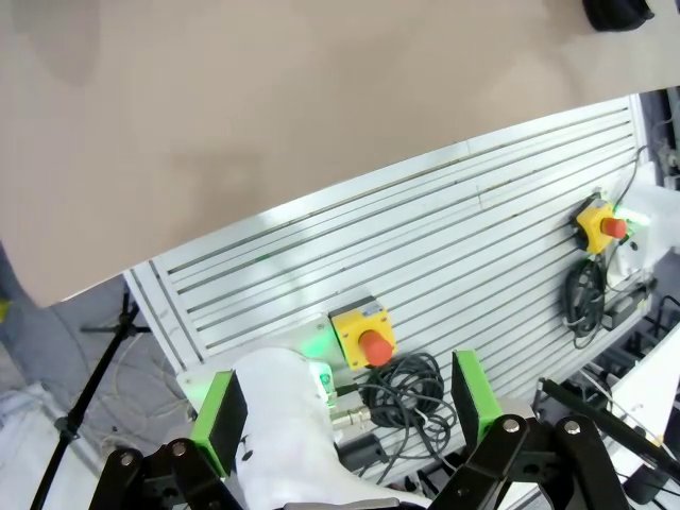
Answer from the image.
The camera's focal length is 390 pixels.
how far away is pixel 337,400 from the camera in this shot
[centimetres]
approx. 54.0 cm
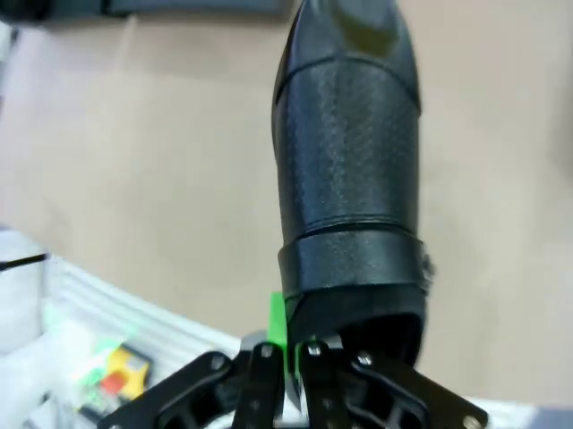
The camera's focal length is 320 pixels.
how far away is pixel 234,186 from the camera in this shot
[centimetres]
approx. 34.2 cm
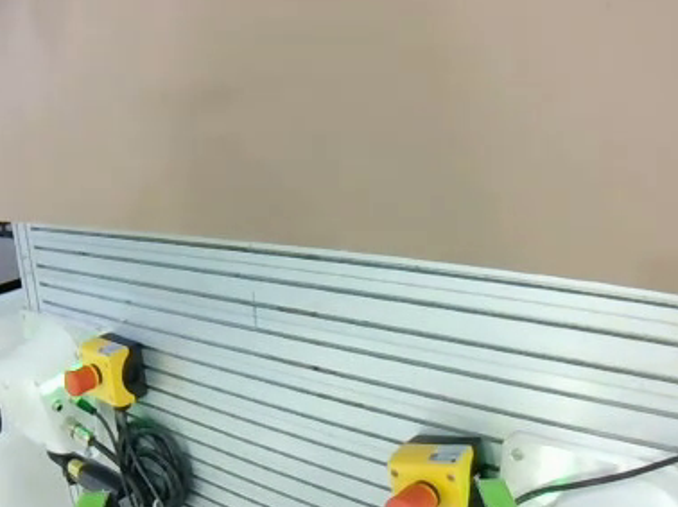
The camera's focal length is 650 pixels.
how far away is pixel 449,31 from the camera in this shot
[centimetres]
approx. 36.9 cm
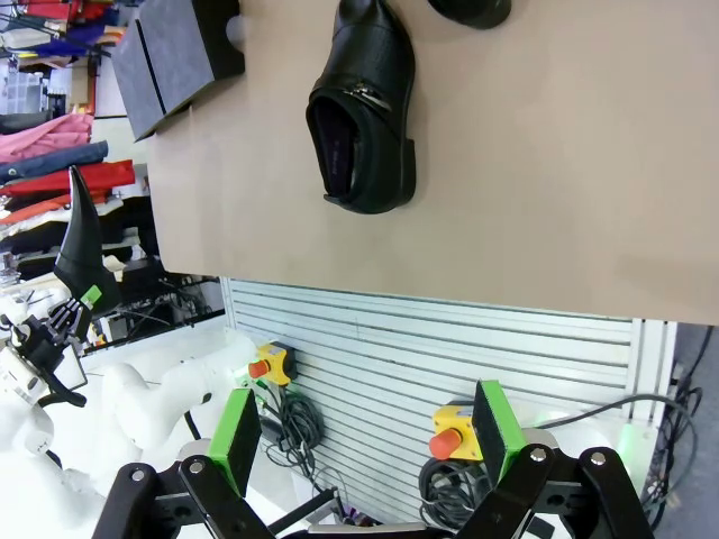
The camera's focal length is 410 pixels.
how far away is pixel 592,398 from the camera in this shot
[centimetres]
approx. 47.0 cm
